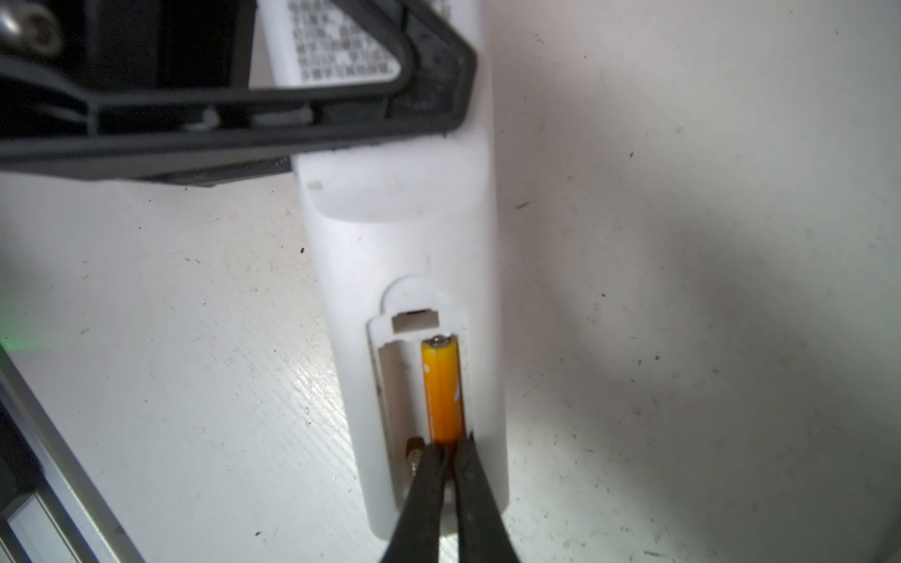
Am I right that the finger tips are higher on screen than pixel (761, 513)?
Yes.

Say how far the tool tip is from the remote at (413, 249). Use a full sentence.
The remote at (413, 249) lies roughly 60 millimeters from the fingertips.

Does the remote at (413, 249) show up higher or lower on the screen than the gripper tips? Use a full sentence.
In the shot, the remote at (413, 249) appears higher than the gripper tips.

